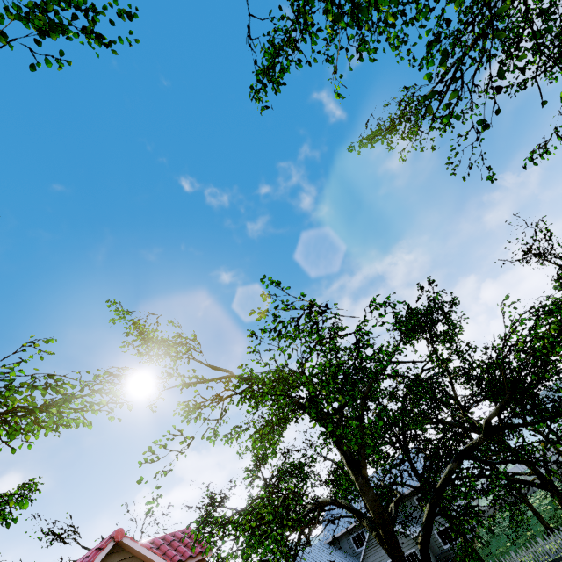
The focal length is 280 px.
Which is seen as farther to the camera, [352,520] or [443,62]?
[352,520]

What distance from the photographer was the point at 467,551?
27.3 feet

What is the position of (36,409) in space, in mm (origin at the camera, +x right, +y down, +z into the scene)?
(-6762, 3557, 7770)

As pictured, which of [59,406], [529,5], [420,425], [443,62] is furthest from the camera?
[529,5]

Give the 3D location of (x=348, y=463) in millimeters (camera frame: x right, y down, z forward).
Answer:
(1980, 5370, 8281)

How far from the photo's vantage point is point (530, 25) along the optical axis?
275 cm

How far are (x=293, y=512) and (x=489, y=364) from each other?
33.1 ft

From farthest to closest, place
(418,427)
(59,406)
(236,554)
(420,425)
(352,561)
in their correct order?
(352,561)
(420,425)
(418,427)
(59,406)
(236,554)

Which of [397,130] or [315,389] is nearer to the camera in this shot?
[315,389]

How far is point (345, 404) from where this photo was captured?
7.92m

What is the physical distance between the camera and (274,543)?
23.9 feet

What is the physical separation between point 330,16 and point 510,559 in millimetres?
34120

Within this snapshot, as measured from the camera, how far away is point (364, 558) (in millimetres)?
28781

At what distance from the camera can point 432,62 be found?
10.4 ft

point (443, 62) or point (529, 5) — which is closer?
point (443, 62)

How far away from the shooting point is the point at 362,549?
1243 inches

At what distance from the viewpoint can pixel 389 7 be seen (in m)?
13.5

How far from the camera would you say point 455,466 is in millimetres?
6852

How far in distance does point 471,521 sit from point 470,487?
1004mm

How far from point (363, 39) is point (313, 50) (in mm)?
1568

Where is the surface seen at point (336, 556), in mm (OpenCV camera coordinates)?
(6186, 30539, 31172)

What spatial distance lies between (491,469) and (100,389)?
15277mm

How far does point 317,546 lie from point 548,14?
161ft
